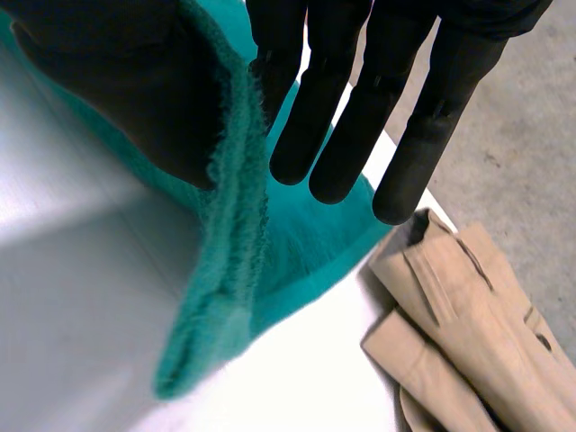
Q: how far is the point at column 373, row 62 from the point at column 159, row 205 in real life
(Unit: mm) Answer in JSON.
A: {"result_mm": 130}
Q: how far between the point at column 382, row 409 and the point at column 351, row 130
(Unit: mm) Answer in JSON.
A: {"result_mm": 191}
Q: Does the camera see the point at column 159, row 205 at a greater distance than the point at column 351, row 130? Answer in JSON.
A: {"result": true}
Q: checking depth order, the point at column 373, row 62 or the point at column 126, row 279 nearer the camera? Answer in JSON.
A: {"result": "point at column 373, row 62"}
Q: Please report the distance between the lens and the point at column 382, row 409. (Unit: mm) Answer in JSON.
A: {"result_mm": 228}
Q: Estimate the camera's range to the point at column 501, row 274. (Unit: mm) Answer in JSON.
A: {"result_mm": 330}
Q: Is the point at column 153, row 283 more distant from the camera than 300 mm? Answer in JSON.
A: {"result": false}
